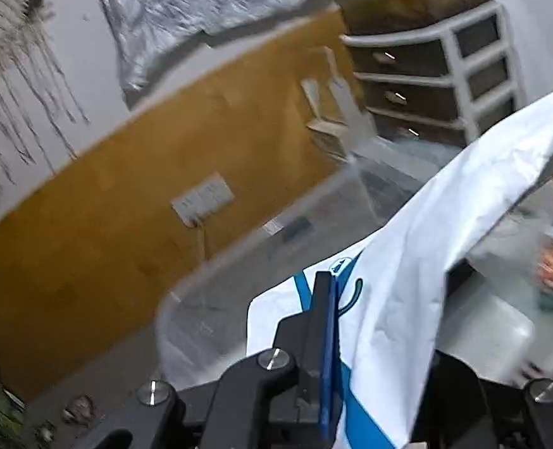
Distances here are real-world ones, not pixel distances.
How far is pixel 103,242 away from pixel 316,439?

112 cm

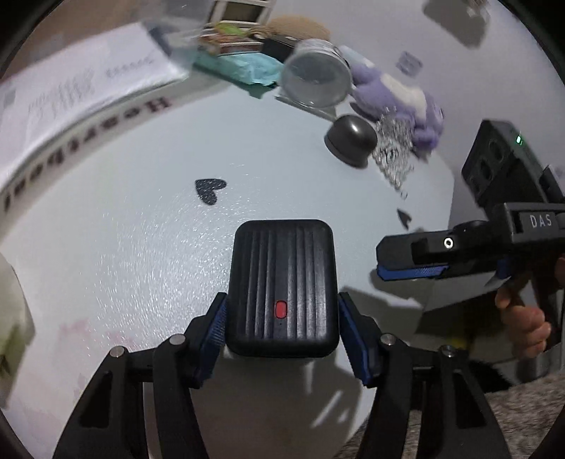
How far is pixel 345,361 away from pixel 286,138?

21 cm

